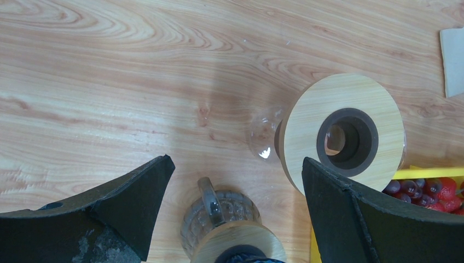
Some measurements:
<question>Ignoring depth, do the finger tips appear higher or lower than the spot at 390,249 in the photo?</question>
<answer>higher</answer>
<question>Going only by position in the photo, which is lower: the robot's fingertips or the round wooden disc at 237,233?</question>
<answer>the round wooden disc at 237,233</answer>
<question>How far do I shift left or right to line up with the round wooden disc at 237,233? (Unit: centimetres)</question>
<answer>0.3 right</answer>
